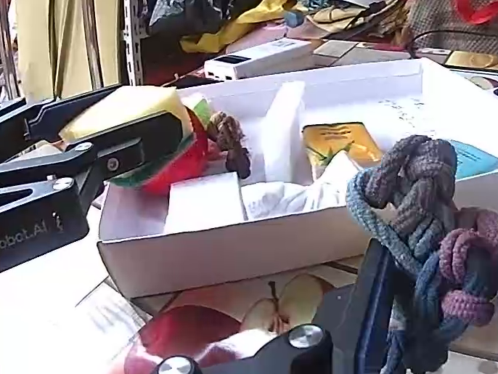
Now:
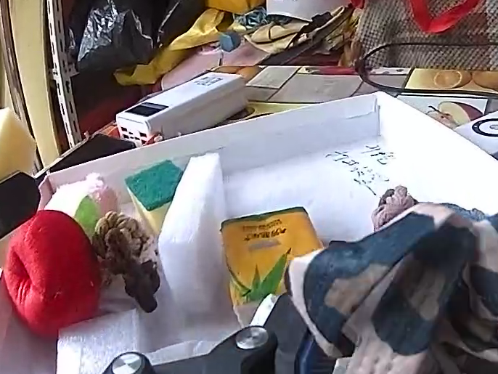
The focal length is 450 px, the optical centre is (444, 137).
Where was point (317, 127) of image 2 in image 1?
[374, 80]
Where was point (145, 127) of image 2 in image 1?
[232, 72]
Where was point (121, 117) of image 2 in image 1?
[210, 64]
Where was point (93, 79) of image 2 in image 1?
[160, 44]
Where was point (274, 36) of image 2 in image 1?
[334, 18]
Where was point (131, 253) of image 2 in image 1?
[236, 137]
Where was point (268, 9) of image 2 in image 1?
out of view
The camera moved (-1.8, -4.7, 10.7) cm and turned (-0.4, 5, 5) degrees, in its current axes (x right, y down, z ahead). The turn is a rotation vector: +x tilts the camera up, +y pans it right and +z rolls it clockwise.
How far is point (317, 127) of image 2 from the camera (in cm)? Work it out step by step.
Match in image 1: (374, 80)
Lens distortion: small
With the camera's turn undone = (374, 80) rotated by (0.4, -5, -5) degrees = (328, 84)
Shift in y = 84 - 127 = -43 px
Pixels from centre = 84 - 137 = -53 px
Depth = (focal length · move down - pixels from centre · move ahead) / shift = (450 · (-4.7) - (-53) · 10.7) / (-43) = (-2115 - (-567.1)) / (-43) = -1547.9 / (-43) = 36.0 cm
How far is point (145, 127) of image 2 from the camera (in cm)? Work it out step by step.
Match in image 1: (232, 72)
Lens distortion: too large to triangulate
Estimated depth ≈ 35.1 cm
